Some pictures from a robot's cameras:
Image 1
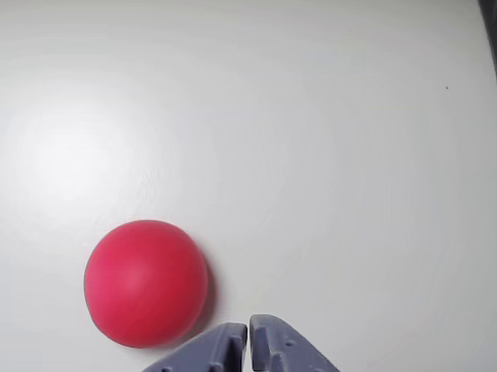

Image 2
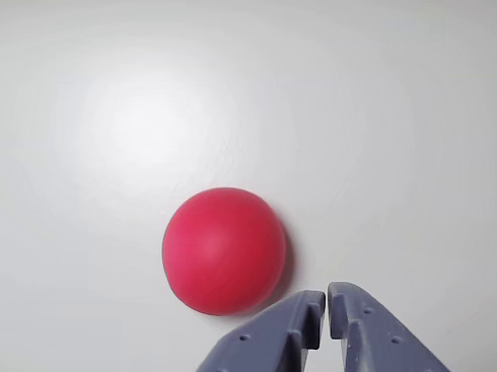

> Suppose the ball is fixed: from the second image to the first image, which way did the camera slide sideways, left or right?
right
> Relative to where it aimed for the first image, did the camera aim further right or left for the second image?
left
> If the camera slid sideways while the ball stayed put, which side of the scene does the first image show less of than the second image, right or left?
left
